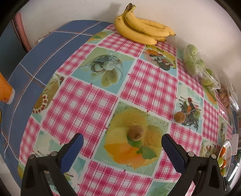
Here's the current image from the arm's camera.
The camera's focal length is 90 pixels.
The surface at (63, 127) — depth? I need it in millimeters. 141 mm
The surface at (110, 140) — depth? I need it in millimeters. 144 mm
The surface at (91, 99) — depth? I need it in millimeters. 170 mm
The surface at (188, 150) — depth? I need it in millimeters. 147 mm
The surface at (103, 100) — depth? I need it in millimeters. 172 mm
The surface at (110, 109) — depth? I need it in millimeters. 167 mm
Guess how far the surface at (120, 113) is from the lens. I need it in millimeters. 166 mm
